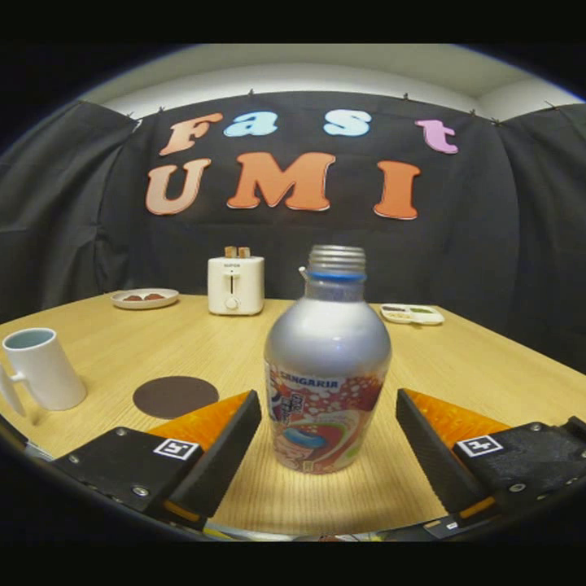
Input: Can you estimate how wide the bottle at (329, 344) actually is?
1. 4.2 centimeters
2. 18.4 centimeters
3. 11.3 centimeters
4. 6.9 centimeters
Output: 4
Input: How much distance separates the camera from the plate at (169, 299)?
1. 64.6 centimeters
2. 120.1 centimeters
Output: 1
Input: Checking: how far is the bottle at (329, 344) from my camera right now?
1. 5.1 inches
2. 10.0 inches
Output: 1
